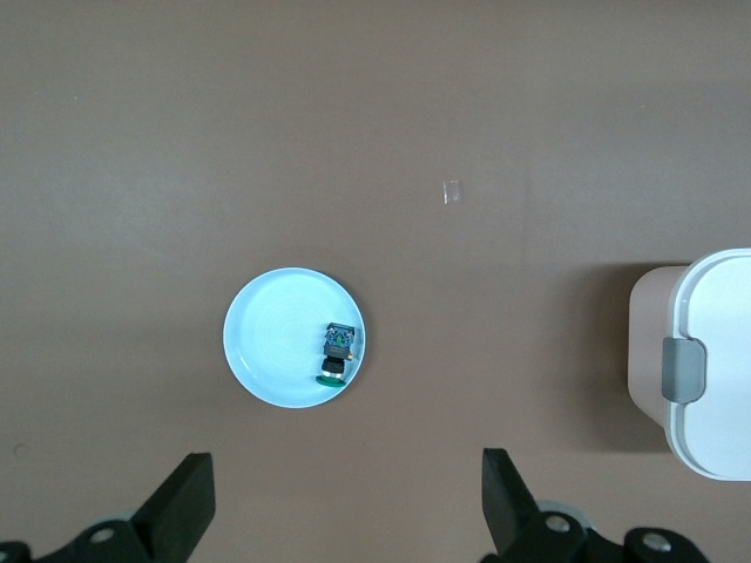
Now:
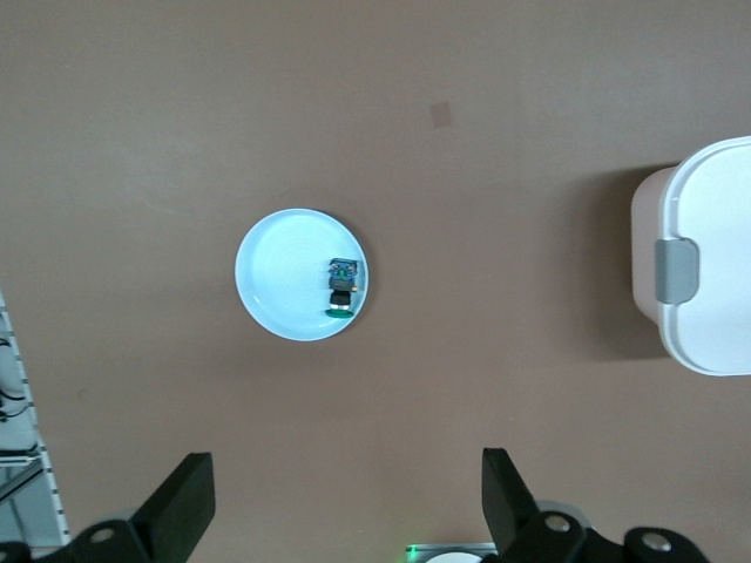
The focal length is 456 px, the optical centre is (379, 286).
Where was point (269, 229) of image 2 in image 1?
[266, 285]
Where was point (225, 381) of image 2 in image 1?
[194, 445]
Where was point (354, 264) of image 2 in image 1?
[352, 331]
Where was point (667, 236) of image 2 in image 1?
[676, 334]
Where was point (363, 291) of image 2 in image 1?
[358, 360]
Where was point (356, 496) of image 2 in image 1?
out of view
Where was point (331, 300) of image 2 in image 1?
[323, 367]
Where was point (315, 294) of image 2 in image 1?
[305, 359]
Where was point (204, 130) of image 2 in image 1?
[212, 179]
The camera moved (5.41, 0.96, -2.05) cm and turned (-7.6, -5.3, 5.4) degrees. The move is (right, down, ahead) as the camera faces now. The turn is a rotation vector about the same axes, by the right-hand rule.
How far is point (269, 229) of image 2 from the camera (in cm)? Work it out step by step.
In image 1: (266, 285)
Lens distortion: small
Corrected for the turn = (266, 285) rotated by (7.6, 5.3, -5.4) degrees = (307, 233)
Parallax in x = 307 - 269 = 38 px
Pixels from centre = 307 - 379 = -72 px
Depth = (focal length · move right - pixels from centre · move ahead) / parallax = (456 · 5.41 - (-72) · (-2.05)) / 38 = (2466.96 - 147.6) / 38 = 2319.36 / 38 = 61.0 cm
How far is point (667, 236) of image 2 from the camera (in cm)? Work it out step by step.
In image 1: (676, 334)
Lens distortion: small
Corrected for the turn = (676, 334) rotated by (7.6, 5.3, -5.4) degrees = (740, 242)
Parallax in x = 740 - 667 = 73 px
Pixels from centre = 740 - 379 = 361 px
Depth = (focal length · move right - pixels from centre · move ahead) / parallax = (456 · 5.41 - 361 · (-2.05)) / 73 = (2466.96 - (-740.05)) / 73 = 3207.01 / 73 = 43.9 cm
